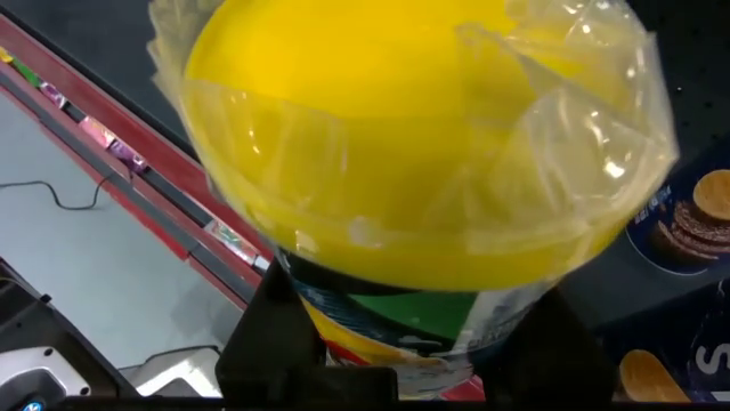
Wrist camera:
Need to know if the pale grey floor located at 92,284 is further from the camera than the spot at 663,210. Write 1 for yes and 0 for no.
1
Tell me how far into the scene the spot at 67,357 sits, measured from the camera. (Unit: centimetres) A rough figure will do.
The camera is 39 centimetres from the spot at 67,357.
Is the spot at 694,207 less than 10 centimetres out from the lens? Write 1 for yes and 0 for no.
0
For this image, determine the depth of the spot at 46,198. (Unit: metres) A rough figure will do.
1.30 metres or so.
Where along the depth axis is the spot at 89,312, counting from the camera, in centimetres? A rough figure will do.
Around 113 centimetres.
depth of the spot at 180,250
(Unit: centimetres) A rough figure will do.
It's roughly 114 centimetres from the lens.
